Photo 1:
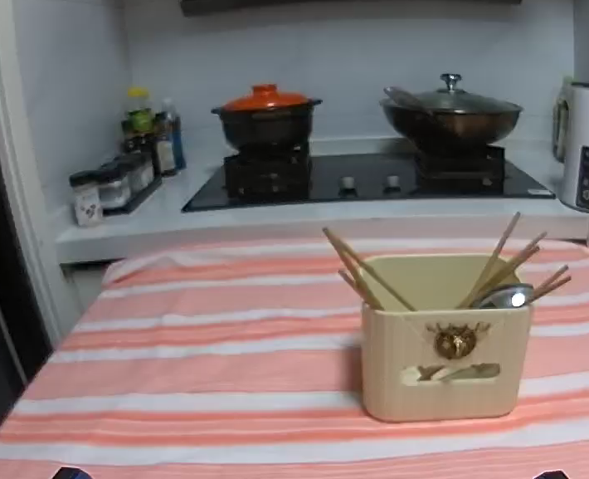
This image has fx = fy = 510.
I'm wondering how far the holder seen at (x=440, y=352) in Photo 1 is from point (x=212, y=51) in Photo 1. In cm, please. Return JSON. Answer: {"estimate_cm": 117.2}
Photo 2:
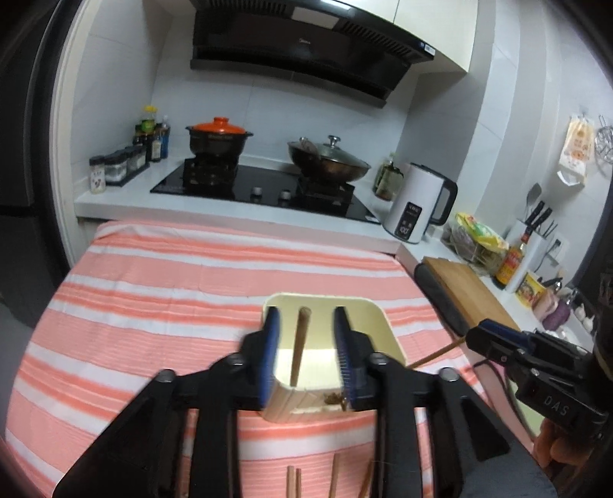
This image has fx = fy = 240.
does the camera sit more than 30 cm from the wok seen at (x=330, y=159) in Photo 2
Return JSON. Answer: {"estimate": true}
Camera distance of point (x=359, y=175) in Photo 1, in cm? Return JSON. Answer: {"estimate_cm": 114.8}
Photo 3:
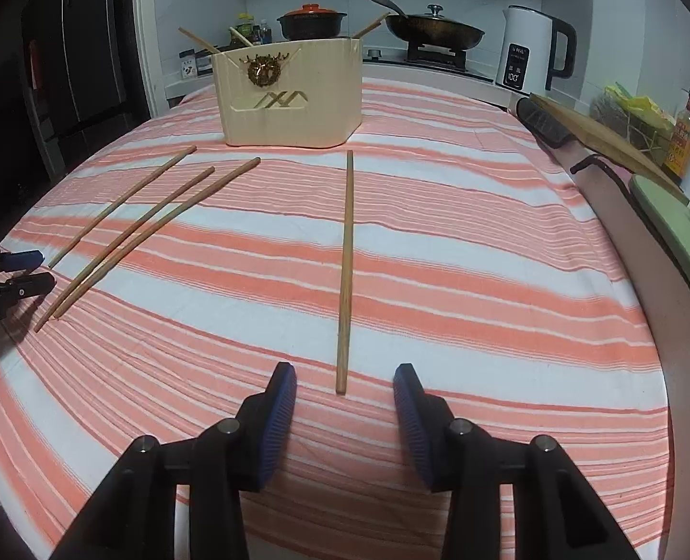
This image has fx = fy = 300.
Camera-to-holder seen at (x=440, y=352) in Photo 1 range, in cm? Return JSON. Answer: {"estimate_cm": 44.0}
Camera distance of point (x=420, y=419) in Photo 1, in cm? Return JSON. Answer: {"estimate_cm": 46.9}
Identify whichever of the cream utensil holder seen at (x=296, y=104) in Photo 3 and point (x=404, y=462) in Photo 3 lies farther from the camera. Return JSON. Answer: {"estimate": "cream utensil holder seen at (x=296, y=104) in Photo 3"}
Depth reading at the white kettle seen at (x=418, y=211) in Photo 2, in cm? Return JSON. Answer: {"estimate_cm": 66.0}
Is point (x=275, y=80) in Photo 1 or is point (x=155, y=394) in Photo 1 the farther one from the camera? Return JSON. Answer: {"estimate": "point (x=275, y=80) in Photo 1"}
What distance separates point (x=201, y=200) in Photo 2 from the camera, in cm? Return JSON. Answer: {"estimate_cm": 60.8}
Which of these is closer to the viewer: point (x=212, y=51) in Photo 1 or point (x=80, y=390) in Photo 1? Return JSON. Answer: {"estimate": "point (x=80, y=390) in Photo 1"}
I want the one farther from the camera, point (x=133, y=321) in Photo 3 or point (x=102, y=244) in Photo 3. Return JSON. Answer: {"estimate": "point (x=102, y=244) in Photo 3"}
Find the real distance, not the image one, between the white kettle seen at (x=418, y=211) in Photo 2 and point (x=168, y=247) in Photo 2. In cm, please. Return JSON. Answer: {"estimate_cm": 69.3}
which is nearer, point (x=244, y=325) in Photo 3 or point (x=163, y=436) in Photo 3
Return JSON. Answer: {"estimate": "point (x=163, y=436) in Photo 3"}
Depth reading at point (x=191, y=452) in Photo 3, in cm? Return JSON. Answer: {"estimate_cm": 6.5}
